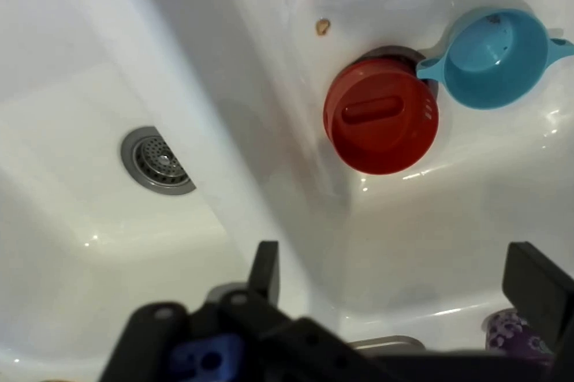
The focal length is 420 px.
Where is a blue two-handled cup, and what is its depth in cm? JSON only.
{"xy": [496, 57], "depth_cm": 45.1}
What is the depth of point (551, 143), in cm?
50.6
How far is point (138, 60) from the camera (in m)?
0.310
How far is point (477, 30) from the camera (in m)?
0.434
